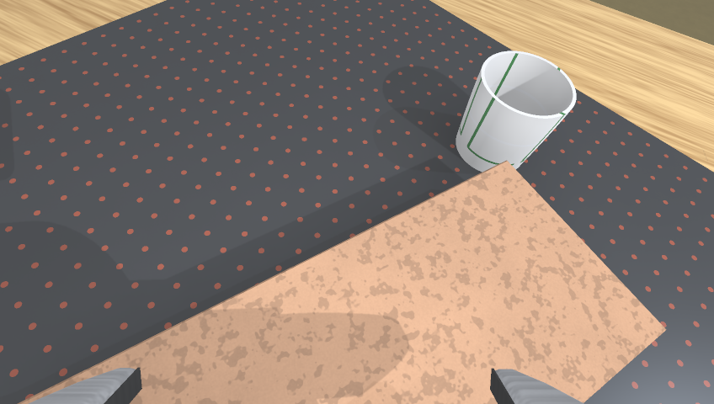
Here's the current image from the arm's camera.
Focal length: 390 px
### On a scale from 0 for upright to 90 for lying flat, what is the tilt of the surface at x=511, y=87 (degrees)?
4

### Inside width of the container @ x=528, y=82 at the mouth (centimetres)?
4.2

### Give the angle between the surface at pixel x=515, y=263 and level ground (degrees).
0

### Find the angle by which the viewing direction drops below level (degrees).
58

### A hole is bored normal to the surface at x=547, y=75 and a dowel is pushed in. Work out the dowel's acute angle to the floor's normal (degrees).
88

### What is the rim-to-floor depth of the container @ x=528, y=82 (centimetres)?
3.9

